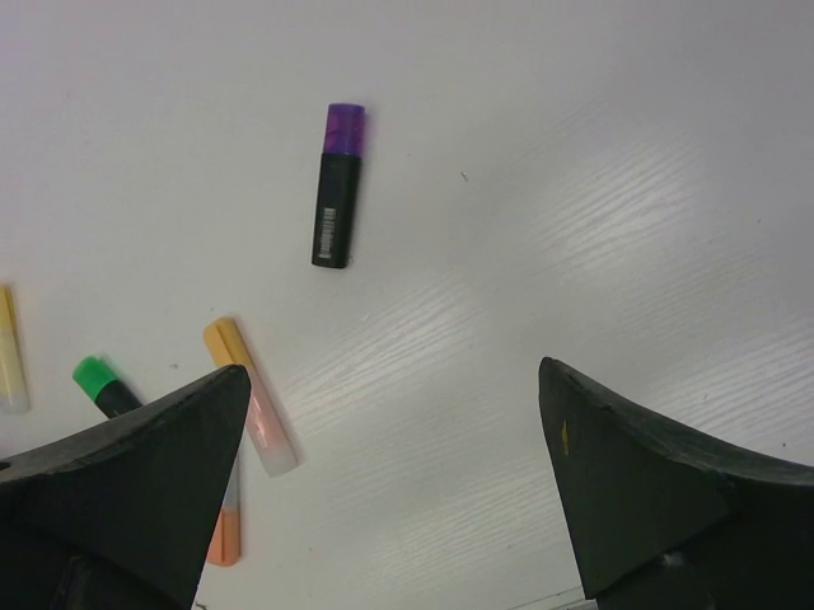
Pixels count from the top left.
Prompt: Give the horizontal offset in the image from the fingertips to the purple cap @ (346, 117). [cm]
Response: Roughly 3.3 centimetres to the left for the purple cap @ (346, 117).

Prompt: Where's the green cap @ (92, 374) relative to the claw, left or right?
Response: Left, no doubt.

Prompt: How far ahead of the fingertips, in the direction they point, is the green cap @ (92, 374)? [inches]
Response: The green cap @ (92, 374): 5.3 inches.

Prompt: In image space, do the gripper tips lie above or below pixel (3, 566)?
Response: The gripper tips appear above pixel (3, 566) in the shot.

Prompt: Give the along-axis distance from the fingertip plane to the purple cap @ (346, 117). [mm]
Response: It's 214 millimetres.

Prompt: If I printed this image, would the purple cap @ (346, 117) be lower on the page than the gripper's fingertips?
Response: No.

